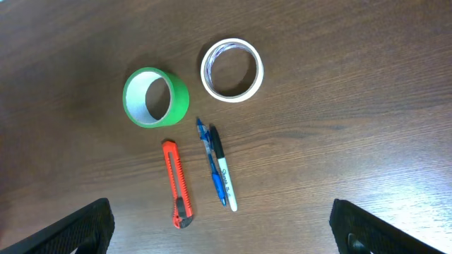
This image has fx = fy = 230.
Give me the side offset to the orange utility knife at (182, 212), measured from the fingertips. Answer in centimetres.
7.0cm left
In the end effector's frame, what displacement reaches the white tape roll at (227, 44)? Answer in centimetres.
0.3cm right / 4.0cm up / 28.8cm forward
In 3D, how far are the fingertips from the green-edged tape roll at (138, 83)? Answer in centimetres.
32.0cm
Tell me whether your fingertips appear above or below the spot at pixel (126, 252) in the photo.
above
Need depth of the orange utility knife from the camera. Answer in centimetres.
38.0cm
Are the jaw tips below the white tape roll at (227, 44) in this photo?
yes
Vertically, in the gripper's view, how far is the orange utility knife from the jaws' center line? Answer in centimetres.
21.7cm down
